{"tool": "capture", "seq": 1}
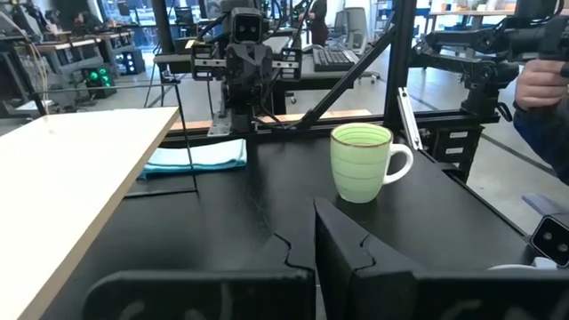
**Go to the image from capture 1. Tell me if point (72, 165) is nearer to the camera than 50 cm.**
yes

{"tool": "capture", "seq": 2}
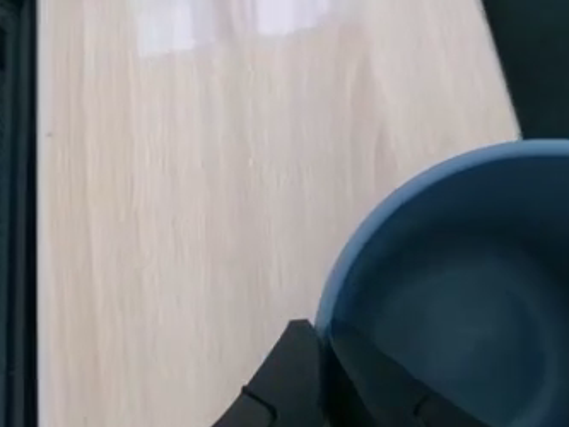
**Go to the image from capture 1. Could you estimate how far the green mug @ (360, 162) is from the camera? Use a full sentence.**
The distance between the lens and the green mug @ (360, 162) is 39.6 cm.

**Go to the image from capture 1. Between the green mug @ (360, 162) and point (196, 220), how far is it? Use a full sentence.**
The direct distance between point (196, 220) and the green mug @ (360, 162) works out to 25.0 cm.

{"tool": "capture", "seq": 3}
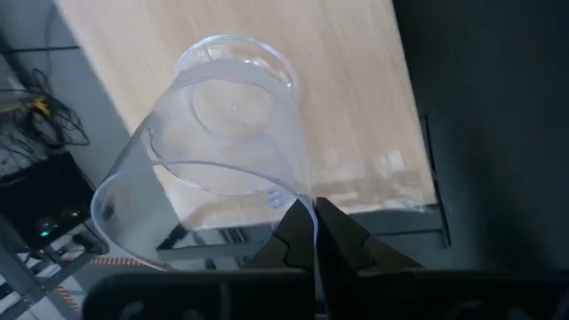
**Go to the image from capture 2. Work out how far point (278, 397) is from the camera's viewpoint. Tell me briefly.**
The image puts point (278, 397) at a depth of 7.2 cm.

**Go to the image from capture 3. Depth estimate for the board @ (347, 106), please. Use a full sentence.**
Seen from the camera, the board @ (347, 106) lies at a depth of 15.8 cm.

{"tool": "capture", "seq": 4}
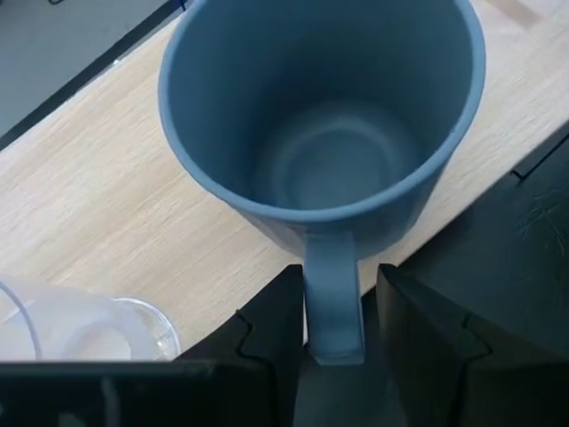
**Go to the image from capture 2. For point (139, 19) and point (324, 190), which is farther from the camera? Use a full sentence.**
In terms of distance to the camera, between point (139, 19) and point (324, 190) the larger belongs to point (139, 19).

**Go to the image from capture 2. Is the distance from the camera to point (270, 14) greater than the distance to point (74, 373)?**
yes

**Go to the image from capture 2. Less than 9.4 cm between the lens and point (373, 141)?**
no

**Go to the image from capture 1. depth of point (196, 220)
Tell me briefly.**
The camera's distance to point (196, 220) comes out to 42.4 cm.

